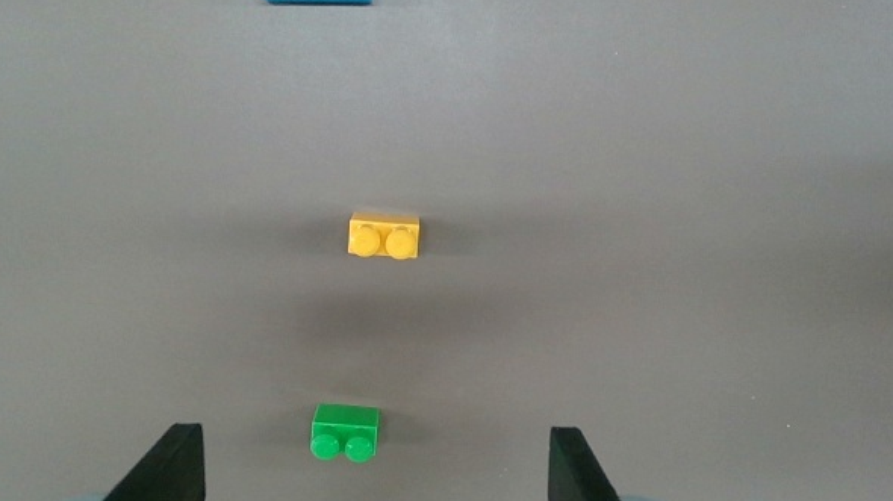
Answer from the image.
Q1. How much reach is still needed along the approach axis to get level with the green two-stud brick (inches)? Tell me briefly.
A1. About 15.2 in, forward only.

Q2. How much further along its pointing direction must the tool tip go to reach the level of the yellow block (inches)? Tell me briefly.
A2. Approx. 14.3 in.

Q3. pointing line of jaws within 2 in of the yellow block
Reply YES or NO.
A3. YES

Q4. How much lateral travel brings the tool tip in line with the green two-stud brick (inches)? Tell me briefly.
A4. Around 2.4 in to the left.

